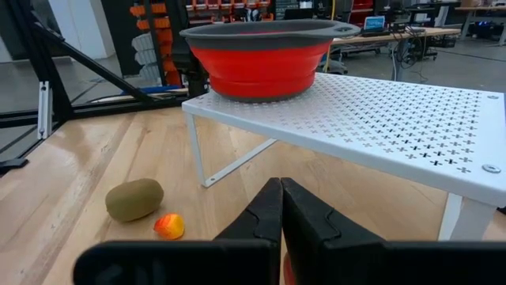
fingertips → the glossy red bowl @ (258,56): 173 millimeters
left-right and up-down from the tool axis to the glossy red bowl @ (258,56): 6 millimeters left and 48 millimeters up
